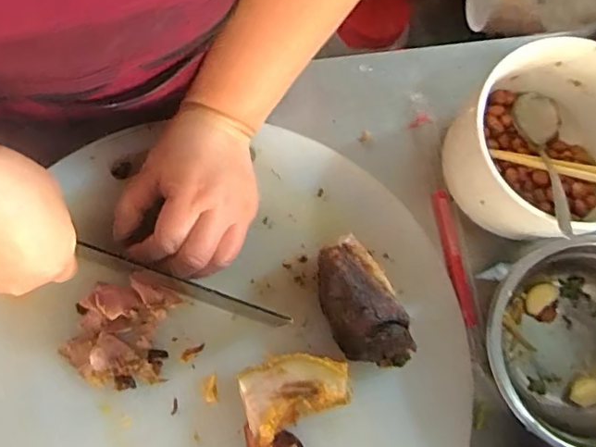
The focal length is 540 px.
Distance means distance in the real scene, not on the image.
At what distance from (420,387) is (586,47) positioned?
270mm

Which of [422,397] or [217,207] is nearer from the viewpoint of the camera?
[217,207]

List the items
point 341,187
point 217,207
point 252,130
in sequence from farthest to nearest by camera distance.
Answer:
point 341,187
point 252,130
point 217,207

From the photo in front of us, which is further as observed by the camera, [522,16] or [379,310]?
[522,16]

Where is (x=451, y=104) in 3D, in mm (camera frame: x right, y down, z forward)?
(129, -102, 479)

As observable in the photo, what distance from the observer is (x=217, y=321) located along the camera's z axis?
0.40 m

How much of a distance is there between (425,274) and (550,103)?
0.566ft

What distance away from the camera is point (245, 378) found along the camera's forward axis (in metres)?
0.36

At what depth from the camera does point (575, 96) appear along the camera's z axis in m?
0.45

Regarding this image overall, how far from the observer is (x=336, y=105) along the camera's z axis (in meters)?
0.47

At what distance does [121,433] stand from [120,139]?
22.3cm

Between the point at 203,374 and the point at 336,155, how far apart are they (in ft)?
0.66

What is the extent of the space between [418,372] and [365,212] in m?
0.13

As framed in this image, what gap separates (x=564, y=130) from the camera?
0.46m

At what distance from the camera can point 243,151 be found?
1.271ft

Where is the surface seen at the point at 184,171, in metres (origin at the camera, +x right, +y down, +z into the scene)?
(-0.074, -0.034, 0.343)

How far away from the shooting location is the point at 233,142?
37.8cm

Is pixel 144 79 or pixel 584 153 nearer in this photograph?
pixel 144 79

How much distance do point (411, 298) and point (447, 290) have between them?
3.1 cm

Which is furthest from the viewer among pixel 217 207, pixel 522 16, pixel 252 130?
pixel 522 16

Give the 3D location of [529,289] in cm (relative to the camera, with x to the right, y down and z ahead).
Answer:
(17.8, 5.1, 43.9)

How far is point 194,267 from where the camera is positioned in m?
0.34

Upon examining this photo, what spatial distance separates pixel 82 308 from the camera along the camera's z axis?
0.38 m
